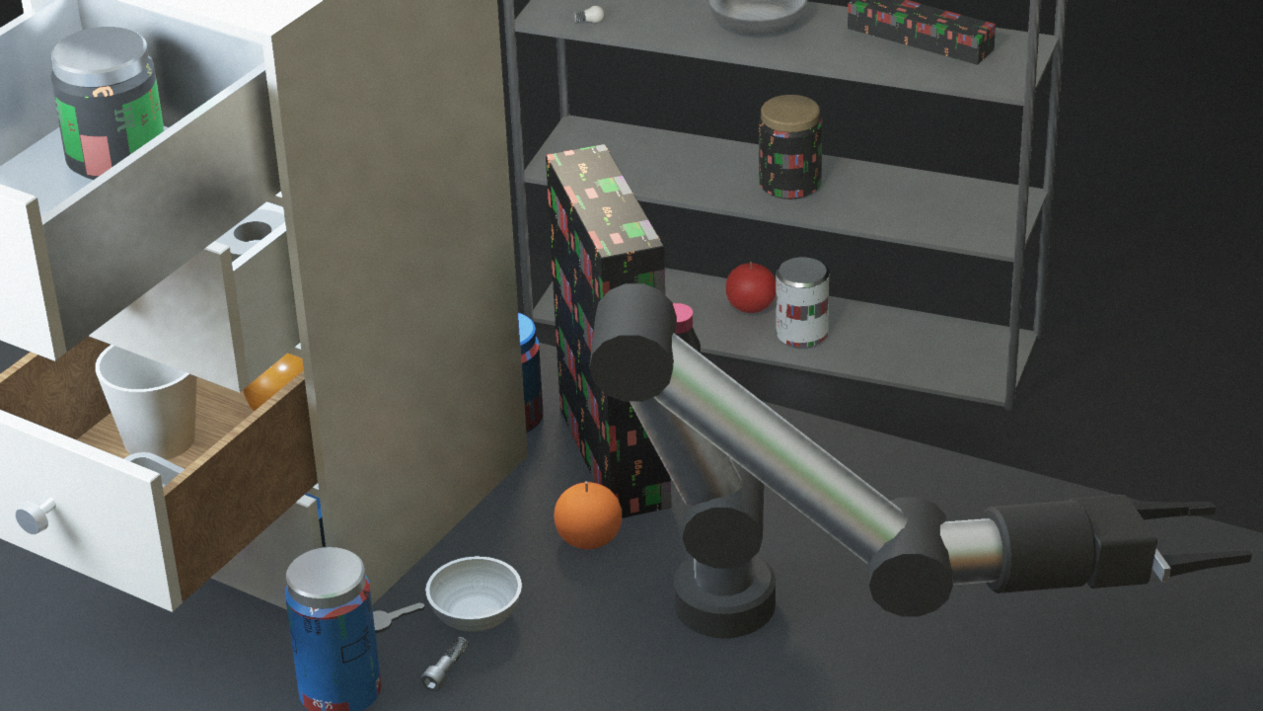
Please compute the straight-line distance between the bowl located at <474, 592> and the jar located at <104, 98>. 0.56 m
Is the bowl located at <474, 592> farther from the camera than the jar located at <104, 98>, or is it the other way around? The bowl
distance the spot at <61, 205> and the box located at <584, 272> 0.59 m
What distance is the box located at <584, 272> from the camera at? 2.30 m
Figure out whether the bolt located at <443, 666> or the spot at <61, 205> is nearer the camera. The spot at <61, 205>
Which one is more distant from the lens: the spot at <336, 105> or the spot at <464, 483>? The spot at <464, 483>
Estimate how far from the lens the spot at <346, 340> is. 2.15 m
Estimate the distance between the camera and the spot at <735, 606>. 2.24 m
